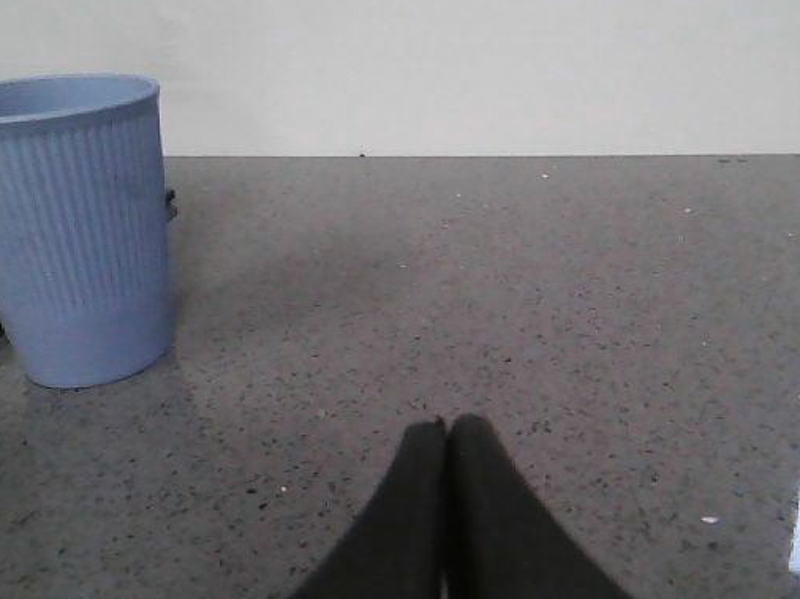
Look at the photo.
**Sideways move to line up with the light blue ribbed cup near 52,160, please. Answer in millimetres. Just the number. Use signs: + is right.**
-128

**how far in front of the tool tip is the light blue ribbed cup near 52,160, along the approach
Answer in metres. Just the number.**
0.152

